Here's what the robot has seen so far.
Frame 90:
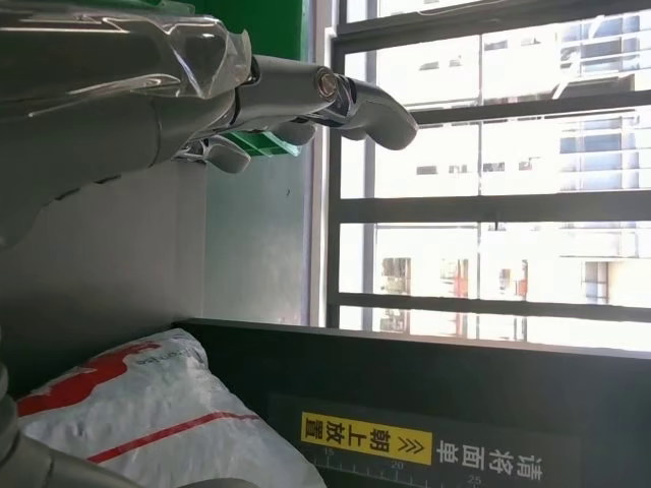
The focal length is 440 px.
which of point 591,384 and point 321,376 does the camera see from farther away Point 321,376.
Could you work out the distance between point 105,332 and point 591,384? 28.8 cm.
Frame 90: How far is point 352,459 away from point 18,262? 23.3 cm.
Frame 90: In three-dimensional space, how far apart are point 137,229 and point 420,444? 23.5 cm.
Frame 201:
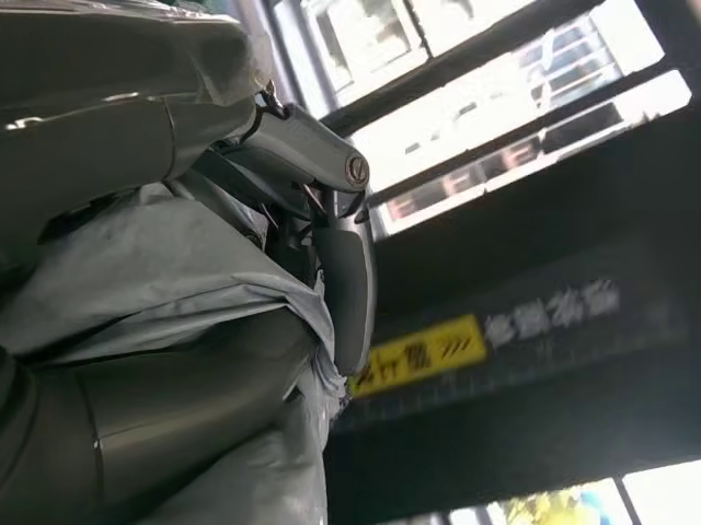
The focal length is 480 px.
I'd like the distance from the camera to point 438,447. 22.7 cm.
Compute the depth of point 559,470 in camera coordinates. 20.7 cm.
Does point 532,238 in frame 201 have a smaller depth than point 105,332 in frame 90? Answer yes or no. Yes.
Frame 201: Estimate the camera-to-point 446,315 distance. 23.7 cm.
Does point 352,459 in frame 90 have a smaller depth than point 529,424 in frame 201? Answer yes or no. No.
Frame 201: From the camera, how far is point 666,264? 20.4 cm.
